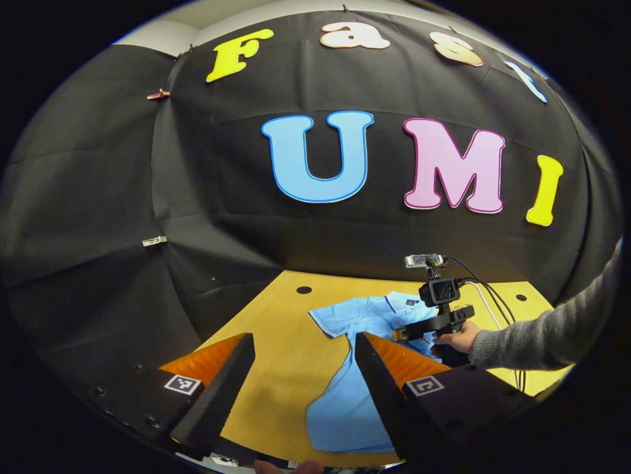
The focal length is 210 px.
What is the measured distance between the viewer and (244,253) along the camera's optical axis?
80.4cm

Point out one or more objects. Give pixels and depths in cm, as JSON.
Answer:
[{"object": "table", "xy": [282, 349], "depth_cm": 43.2}]

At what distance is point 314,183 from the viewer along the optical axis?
0.61 meters

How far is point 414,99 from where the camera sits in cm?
44.0

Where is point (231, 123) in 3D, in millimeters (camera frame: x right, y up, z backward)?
(-273, 433, -566)

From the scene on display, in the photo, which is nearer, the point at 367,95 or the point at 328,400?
the point at 328,400

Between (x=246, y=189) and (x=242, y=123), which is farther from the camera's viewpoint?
(x=246, y=189)

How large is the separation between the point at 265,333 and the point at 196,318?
17.09 inches

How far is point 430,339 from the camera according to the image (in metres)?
0.42

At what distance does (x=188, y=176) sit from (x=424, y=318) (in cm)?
94.8

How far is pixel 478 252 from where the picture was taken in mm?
575

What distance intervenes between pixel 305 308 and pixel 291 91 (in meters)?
0.76

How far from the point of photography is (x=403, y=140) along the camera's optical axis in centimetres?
50.4

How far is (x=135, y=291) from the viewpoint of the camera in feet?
1.58

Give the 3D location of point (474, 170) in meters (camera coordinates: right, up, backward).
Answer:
(0.485, 0.231, -0.471)

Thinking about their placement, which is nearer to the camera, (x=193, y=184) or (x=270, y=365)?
(x=270, y=365)

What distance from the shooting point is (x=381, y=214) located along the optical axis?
620 millimetres

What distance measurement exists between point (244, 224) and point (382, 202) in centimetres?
48.5
